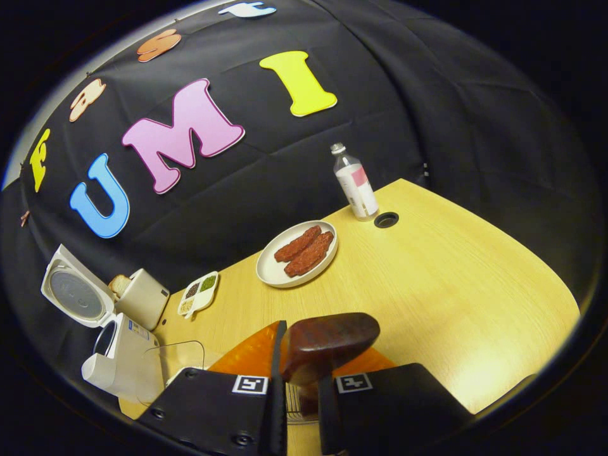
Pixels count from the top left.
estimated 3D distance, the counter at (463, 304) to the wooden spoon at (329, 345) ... 24 centimeters.
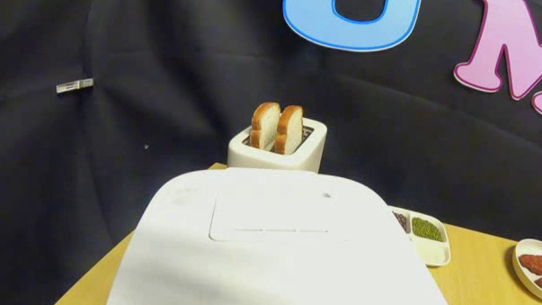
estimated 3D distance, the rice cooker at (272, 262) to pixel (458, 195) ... 57 centimeters.
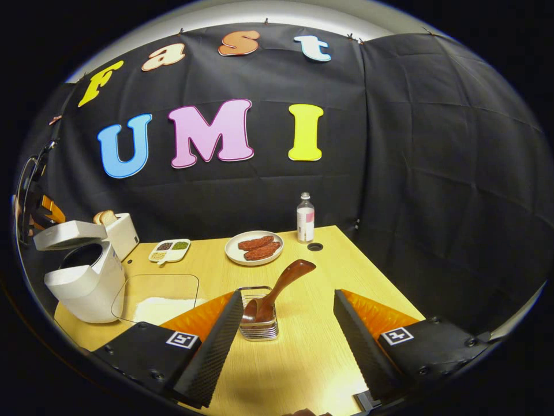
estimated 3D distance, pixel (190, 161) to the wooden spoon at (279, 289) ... 68 centimeters.
